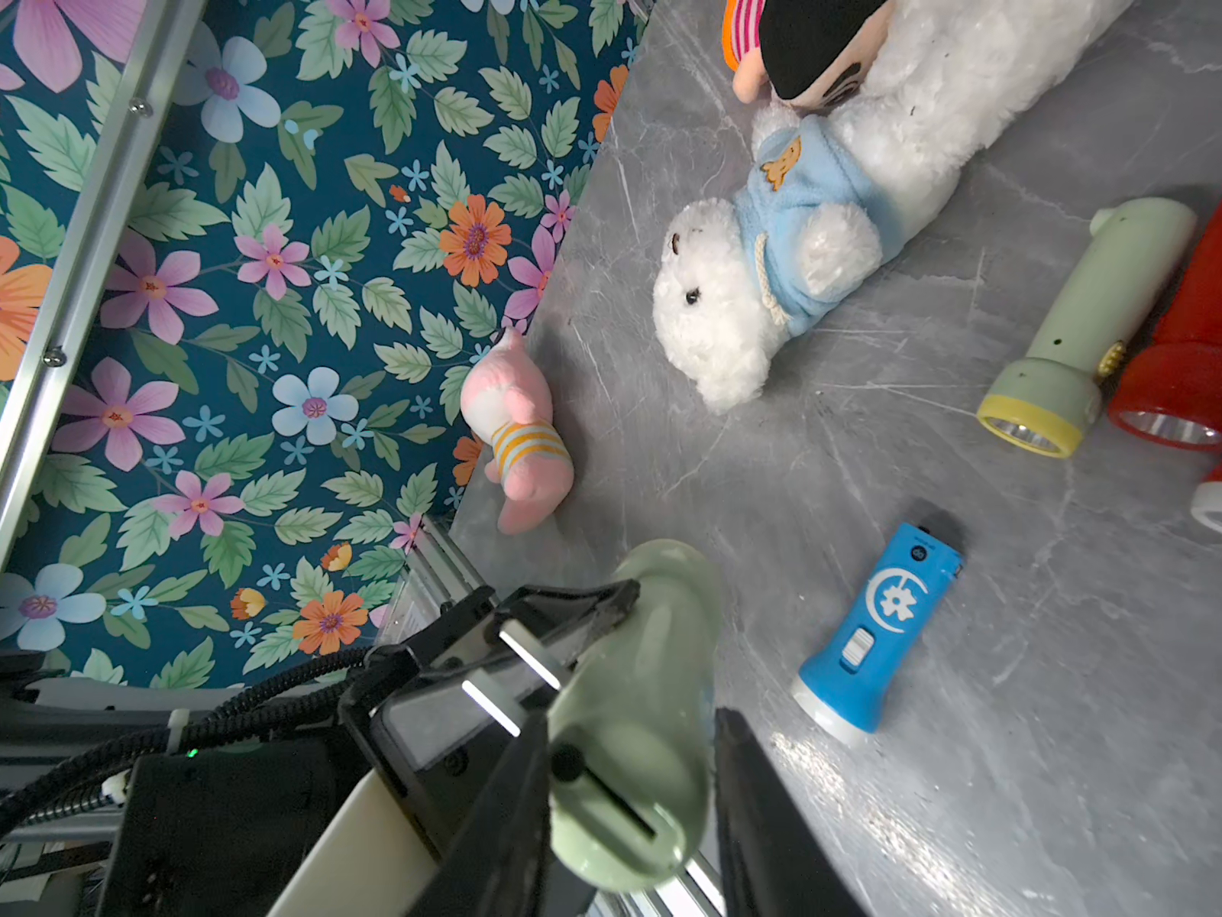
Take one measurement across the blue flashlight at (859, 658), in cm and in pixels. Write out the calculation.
Actual size: about 11.3 cm
Opposite edges: (822, 727), (928, 534)
Size in pixels = sqrt((928 - 822)^2 + (727 - 534)^2) = 220 px
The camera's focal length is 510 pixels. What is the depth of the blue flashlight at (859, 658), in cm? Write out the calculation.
Depth = focal length * actual size / size in pixels = 510 * 11.3 / 220 = 26.2 cm
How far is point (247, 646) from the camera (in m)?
0.614
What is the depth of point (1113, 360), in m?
0.247
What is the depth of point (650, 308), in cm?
51.0
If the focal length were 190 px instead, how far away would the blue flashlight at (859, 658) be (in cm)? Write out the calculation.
Depth = focal length * actual size / size in pixels = 190 * 11.3 / 220 = 9.8 cm
